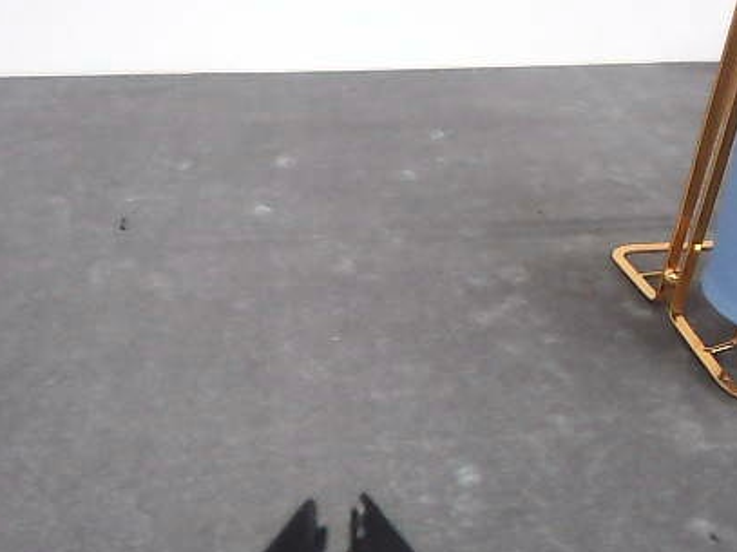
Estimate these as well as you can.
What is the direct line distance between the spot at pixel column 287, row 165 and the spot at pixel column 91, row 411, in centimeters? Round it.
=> approximately 26 centimeters
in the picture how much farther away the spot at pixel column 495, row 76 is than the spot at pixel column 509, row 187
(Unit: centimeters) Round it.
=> approximately 20 centimeters
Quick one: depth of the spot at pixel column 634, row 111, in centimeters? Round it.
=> approximately 64 centimeters
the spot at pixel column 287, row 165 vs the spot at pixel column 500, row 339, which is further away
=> the spot at pixel column 287, row 165
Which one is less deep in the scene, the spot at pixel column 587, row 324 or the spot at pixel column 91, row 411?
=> the spot at pixel column 91, row 411
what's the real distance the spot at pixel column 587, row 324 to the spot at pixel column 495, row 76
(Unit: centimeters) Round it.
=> approximately 39 centimeters
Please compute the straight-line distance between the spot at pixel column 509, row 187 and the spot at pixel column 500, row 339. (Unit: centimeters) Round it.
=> approximately 17 centimeters
